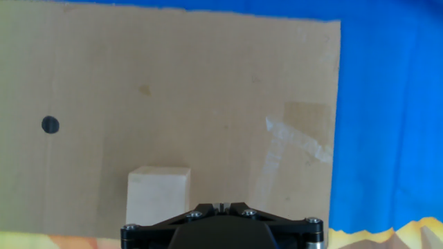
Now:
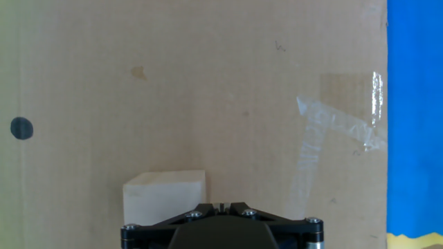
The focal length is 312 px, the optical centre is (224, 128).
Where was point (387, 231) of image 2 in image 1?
[329, 226]
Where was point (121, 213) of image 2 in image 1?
[124, 198]
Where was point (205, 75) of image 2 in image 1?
[197, 95]
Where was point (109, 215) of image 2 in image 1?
[113, 198]
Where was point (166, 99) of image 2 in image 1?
[165, 111]
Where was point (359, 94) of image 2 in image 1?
[313, 119]
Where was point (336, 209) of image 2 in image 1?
[289, 206]
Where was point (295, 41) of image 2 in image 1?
[267, 74]
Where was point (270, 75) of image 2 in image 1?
[246, 98]
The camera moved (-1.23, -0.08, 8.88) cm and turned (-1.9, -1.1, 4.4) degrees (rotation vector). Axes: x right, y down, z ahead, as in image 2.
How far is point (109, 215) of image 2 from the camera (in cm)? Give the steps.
Same point in image 1: (113, 198)
Lens distortion: small
Without the rotation = (113, 198) rotated by (1.9, 1.1, -4.4) degrees = (126, 195)
Parallax in y = 195 - 215 = -20 px
Pixels from centre = 195 - 128 = 67 px
Depth = (focal length × move down - pixels from centre × move ahead) / parallax = (312 × (-0.08) - 67 × 8.88) / (-20) = (-24.96 - 594.96) / (-20) = -619.92 / (-20) = 31.0 cm
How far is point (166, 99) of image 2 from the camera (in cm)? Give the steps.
Same point in image 1: (165, 111)
Lens distortion: small
Without the rotation = (165, 111) rotated by (1.9, 1.1, -4.4) degrees = (170, 105)
Parallax in y = 105 - 99 = 6 px, too small to triangulate
Depth by eye ≈ 30.1 cm
